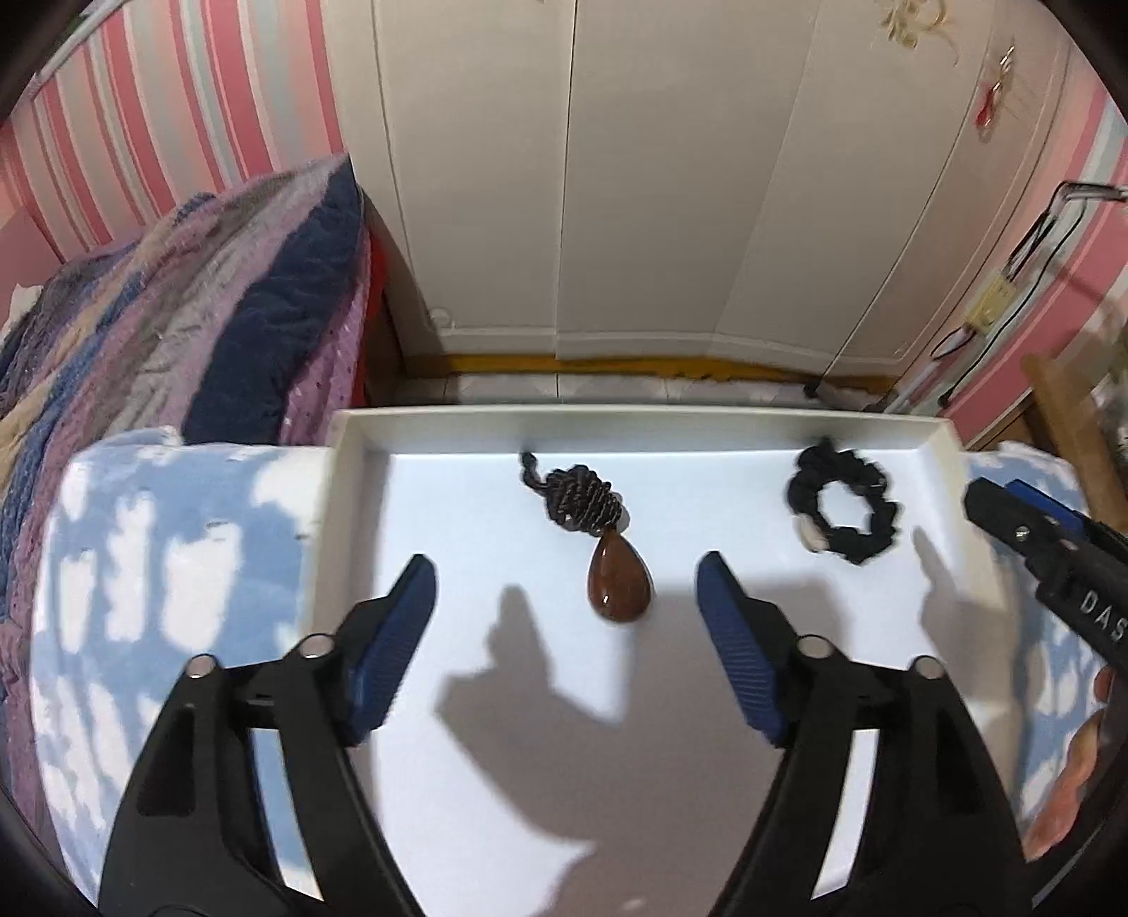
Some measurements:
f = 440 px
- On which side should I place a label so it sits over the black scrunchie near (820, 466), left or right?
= right
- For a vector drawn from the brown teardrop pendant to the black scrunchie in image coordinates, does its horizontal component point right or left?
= right
